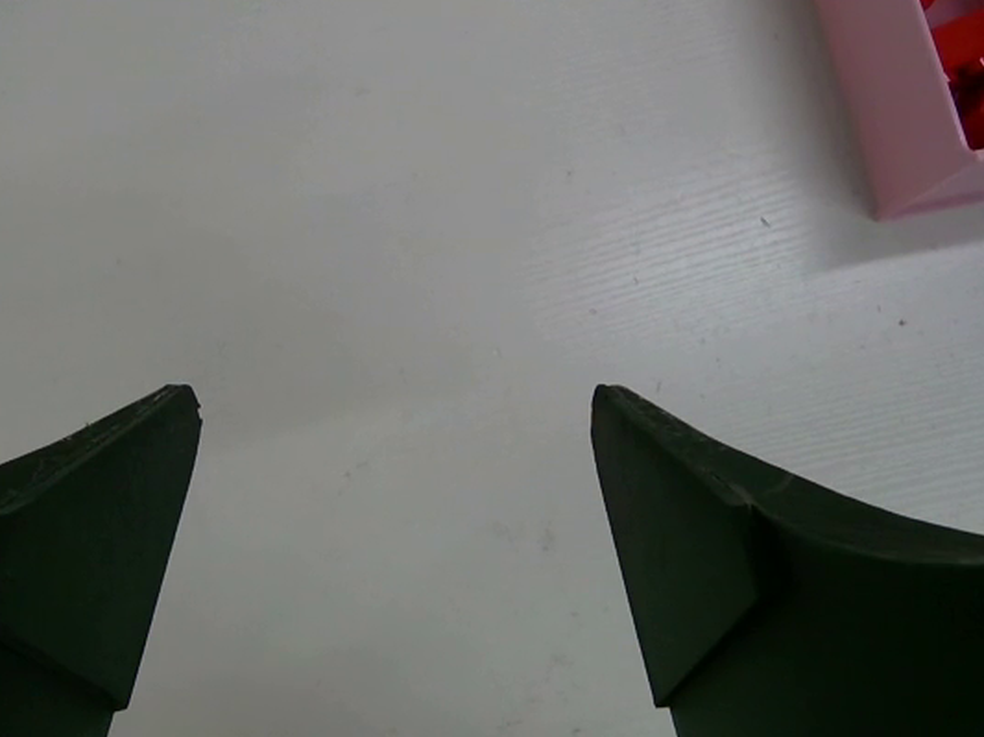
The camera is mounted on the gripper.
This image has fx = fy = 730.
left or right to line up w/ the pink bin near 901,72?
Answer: Going by the photo, right.
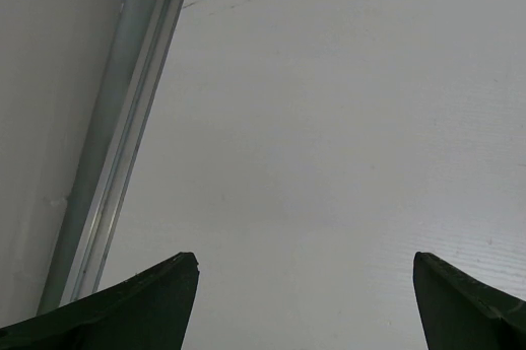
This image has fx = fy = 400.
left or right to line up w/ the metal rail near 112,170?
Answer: Going by the photo, left.
